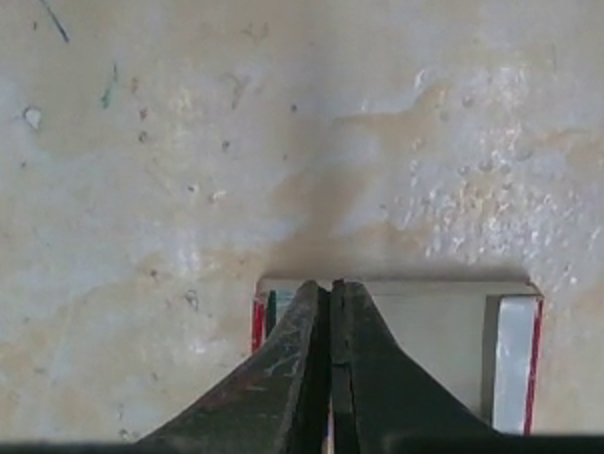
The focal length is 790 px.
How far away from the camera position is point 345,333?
0.113 metres

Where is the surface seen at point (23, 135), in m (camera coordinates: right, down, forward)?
(-0.065, -0.022, 0.186)

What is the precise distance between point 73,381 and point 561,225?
0.416ft

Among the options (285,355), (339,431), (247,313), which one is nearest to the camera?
(339,431)

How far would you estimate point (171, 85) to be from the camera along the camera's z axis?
0.595 ft

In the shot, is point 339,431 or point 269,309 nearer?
point 339,431

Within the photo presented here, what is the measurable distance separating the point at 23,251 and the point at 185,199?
1.63 inches

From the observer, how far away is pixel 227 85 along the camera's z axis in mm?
181

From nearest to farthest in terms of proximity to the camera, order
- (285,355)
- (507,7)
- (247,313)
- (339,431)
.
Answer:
(339,431) < (285,355) < (507,7) < (247,313)

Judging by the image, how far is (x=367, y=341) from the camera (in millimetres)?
109

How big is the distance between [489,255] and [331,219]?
39 millimetres

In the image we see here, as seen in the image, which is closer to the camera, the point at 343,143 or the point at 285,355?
the point at 285,355

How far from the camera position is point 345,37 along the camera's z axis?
177mm

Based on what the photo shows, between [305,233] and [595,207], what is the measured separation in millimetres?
70

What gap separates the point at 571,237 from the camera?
0.187 meters

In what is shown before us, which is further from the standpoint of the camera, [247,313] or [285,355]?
[247,313]

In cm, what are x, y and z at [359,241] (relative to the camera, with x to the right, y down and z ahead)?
(1.4, 0.3, 18.9)

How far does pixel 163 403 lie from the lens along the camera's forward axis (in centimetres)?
20.2

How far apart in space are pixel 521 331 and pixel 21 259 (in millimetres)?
122

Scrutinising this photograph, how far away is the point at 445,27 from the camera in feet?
0.575

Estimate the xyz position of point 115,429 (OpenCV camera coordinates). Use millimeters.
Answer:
(-47, 51, 205)

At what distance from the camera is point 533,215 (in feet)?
0.609

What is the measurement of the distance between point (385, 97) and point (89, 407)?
0.352ft
